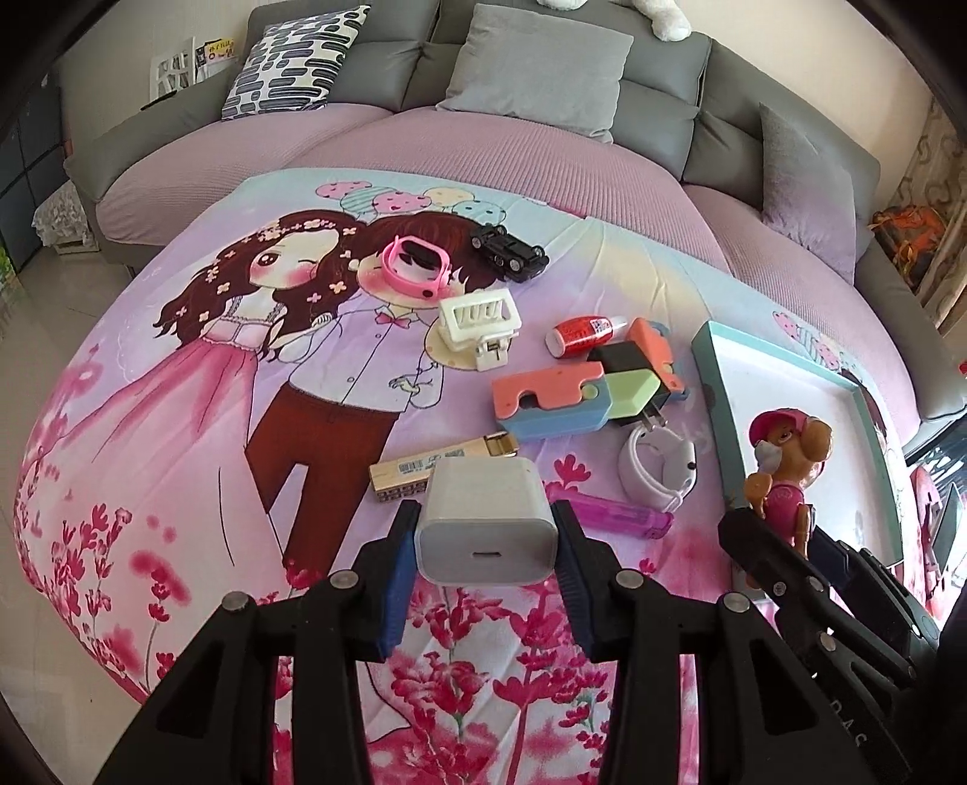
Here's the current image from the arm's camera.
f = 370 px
The arm nudges the pink watch directly toward the magenta lighter. In which image direction does the pink watch move, right or left?
Answer:
right
If you sort the white charger cube @ x=486, y=522 and the green plug by x ascending, which is at index 0, the green plug or the white charger cube @ x=486, y=522?
Answer:
the white charger cube
Which is horizontally closer to the image's right edge, the pink watch or the magenta lighter?
Answer:
the magenta lighter
If this picture were rotated 90 degrees clockwise, which of the white charger cube @ x=486, y=522 or the orange-blue block toy would be further left?
Answer:
the white charger cube
